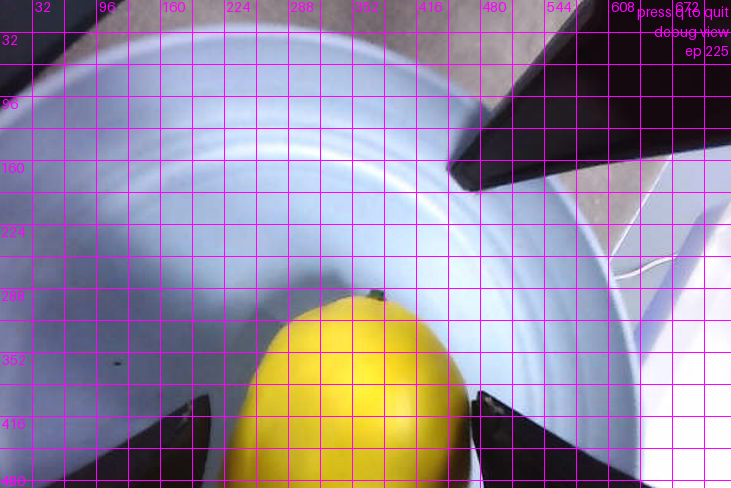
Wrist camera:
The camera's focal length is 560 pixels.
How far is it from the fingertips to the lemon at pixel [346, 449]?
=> ~2.2 centimetres.
